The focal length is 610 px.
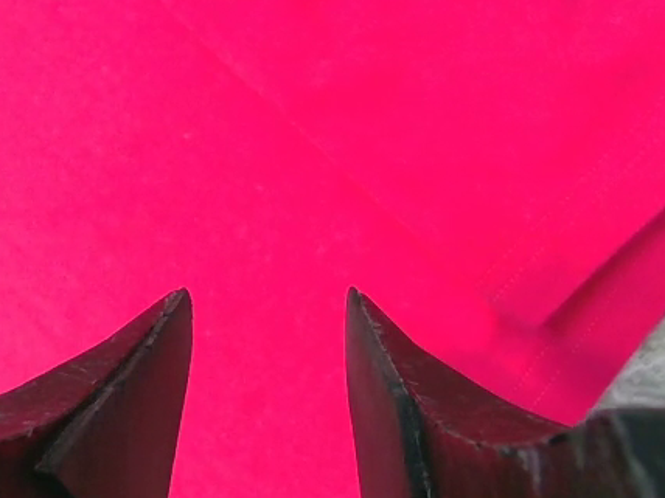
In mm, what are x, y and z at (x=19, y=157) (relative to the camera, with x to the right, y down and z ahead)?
(-151, -44, 283)

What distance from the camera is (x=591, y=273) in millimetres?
189

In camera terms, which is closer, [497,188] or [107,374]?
[107,374]

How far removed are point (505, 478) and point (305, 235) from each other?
0.607 feet

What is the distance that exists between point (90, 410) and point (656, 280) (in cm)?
16.5

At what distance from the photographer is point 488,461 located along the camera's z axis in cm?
4.6

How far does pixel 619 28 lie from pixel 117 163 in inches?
7.69

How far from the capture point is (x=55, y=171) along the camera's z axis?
0.904 ft

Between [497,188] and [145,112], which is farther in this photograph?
[145,112]

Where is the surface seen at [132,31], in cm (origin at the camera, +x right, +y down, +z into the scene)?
(-8.2, -9.0, 24.4)

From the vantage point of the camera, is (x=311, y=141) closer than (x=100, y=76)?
Yes

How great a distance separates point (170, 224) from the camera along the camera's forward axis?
254 millimetres

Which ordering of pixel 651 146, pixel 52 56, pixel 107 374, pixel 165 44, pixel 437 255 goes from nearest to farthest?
1. pixel 107 374
2. pixel 651 146
3. pixel 437 255
4. pixel 165 44
5. pixel 52 56

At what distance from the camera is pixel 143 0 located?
239mm

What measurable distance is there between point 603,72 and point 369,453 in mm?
133

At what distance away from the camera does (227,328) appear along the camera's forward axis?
25.1 centimetres

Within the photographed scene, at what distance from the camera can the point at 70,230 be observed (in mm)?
278

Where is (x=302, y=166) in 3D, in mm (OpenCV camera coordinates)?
(-11, -30, 224)

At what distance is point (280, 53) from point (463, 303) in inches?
4.29

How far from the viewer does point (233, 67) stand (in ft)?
0.745

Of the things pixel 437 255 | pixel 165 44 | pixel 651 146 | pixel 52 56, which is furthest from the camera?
pixel 52 56

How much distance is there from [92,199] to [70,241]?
1.02 inches

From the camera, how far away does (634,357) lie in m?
0.195
